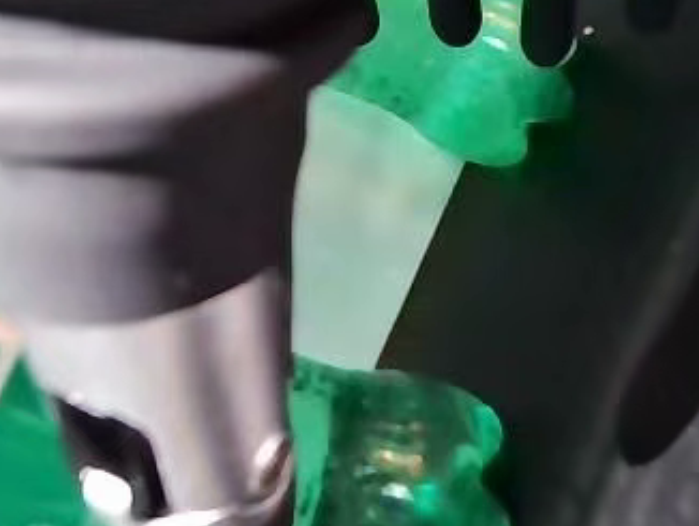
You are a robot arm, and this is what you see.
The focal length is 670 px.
1. Depth reading at the point at (x=522, y=149)? Use a full sentence.
The point at (x=522, y=149) lies at roughly 0.234 metres from the camera.
2. Estimate depth: the point at (x=275, y=436). Use a full sentence.
Measured from the camera, the point at (x=275, y=436) is 0.087 metres away.
3. Which one's nearer, the point at (x=633, y=451) or the point at (x=61, y=265)? Use a full sentence.
For the point at (x=633, y=451) versus the point at (x=61, y=265), closer to the camera is the point at (x=61, y=265).
